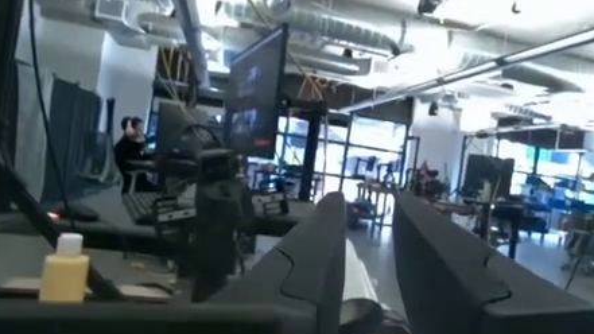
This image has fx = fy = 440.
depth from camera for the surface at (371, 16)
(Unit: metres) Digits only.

4.590

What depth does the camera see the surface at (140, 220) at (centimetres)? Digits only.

117.8

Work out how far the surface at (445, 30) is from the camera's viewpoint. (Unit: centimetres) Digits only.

467.5

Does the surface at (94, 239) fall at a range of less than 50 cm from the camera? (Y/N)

N

